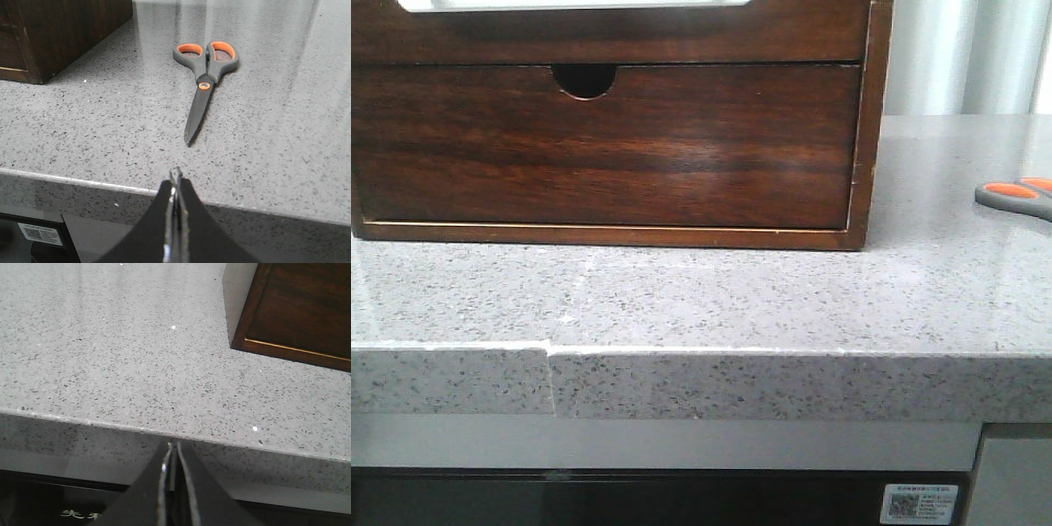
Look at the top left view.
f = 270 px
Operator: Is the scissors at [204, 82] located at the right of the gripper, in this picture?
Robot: yes
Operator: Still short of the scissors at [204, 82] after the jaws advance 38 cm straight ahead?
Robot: no
